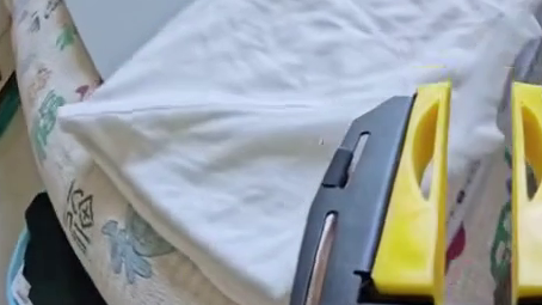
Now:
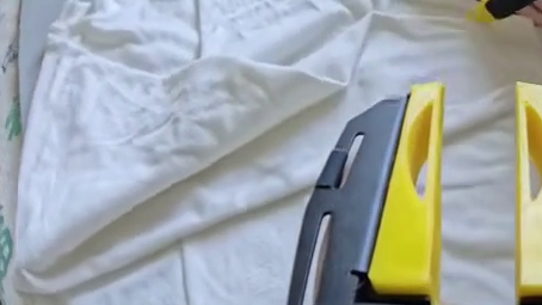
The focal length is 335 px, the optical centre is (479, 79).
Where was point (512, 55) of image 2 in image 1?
out of view
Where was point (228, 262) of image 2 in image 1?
[242, 46]
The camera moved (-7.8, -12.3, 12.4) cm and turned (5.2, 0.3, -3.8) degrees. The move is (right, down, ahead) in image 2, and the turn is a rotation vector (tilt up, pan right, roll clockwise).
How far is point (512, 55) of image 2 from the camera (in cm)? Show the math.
Match in image 1: out of view, so can't triangulate
Estimated depth ≈ 30.3 cm
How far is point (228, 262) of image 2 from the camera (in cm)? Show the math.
Match in image 1: (242, 46)
Lens distortion: too large to triangulate
Estimated depth ≈ 14.0 cm
